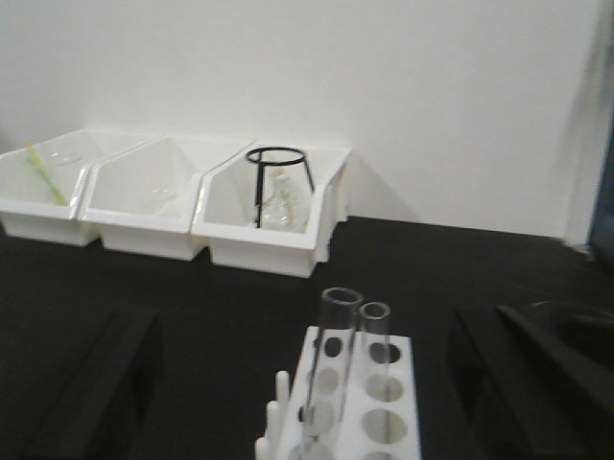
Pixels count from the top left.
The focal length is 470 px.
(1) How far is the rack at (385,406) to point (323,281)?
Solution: About 0.314 metres apart.
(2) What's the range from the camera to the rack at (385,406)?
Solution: Somewhere near 0.268 metres.
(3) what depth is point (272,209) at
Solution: The camera is 0.641 metres from point (272,209).
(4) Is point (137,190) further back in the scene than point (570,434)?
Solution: yes
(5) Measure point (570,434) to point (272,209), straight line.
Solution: approx 0.579 metres
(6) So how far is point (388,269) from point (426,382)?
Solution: Somewhere around 0.200 metres.
